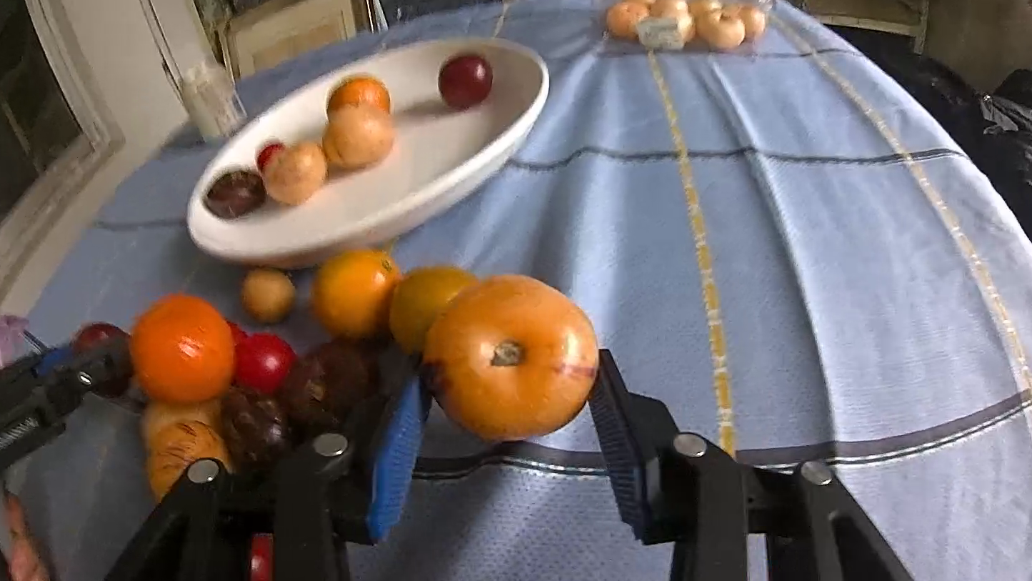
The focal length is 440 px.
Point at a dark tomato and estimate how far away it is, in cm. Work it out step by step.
Pixel: (465, 78)
Edge pixels: (439, 89), (492, 72)
Size in the image = √((492 - 439)² + (89 - 72)²) = 56 px
Real size ≈ 3.7 cm
Distance from the camera = focal length × real size / size in the image = 440 × 3.7 / 56 = 29.1 cm
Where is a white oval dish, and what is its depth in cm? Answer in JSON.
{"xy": [445, 155], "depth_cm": 25.7}
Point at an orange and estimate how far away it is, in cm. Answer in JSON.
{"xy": [179, 342], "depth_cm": 12.1}
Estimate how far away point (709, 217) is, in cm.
18.6
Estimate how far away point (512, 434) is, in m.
0.105
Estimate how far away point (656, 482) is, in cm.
6.9
